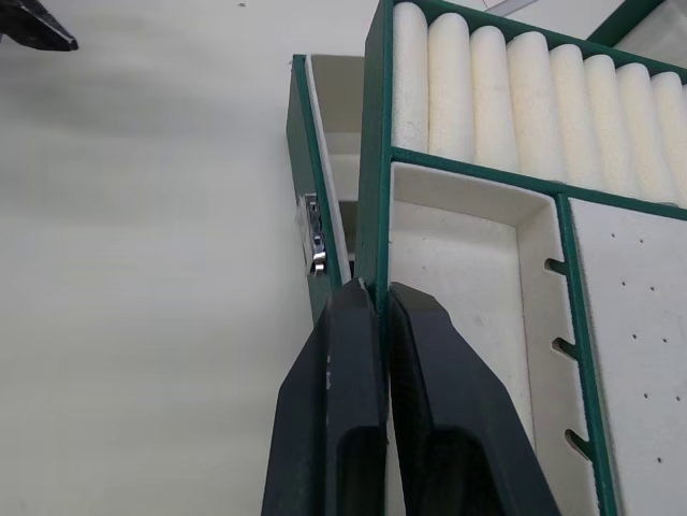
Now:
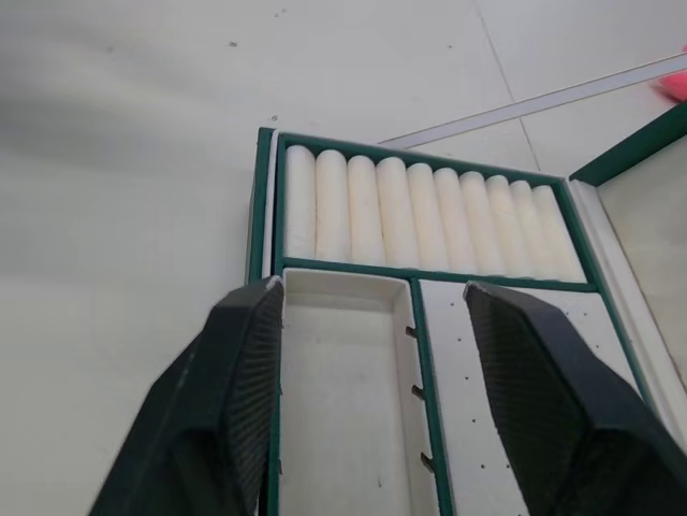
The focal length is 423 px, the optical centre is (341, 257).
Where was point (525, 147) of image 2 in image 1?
hidden
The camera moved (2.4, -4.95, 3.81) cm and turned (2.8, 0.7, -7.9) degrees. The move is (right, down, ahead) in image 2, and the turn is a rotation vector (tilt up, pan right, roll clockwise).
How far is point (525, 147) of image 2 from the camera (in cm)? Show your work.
Match in image 1: hidden, so can't triangulate
Estimated depth: about 34.8 cm
